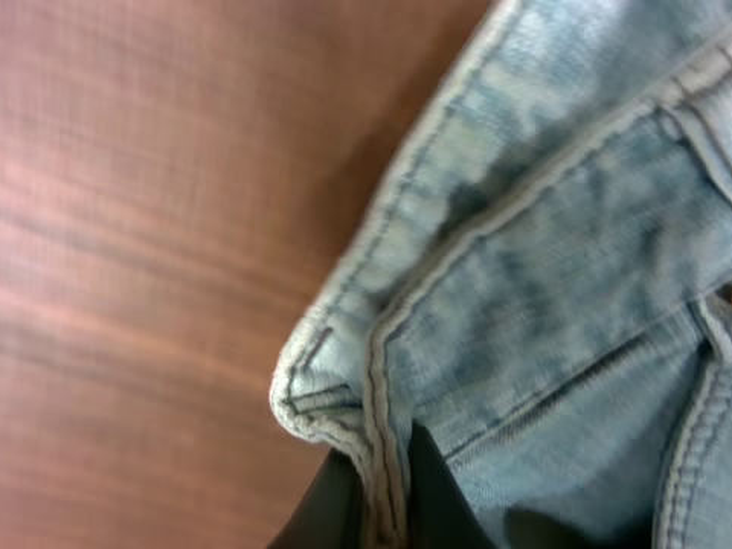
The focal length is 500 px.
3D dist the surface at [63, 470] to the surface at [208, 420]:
3.1 centimeters
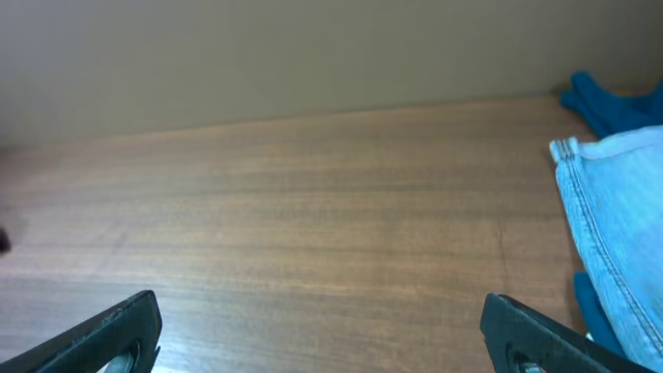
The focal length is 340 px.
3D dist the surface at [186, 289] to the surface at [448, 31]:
48.6 centimeters
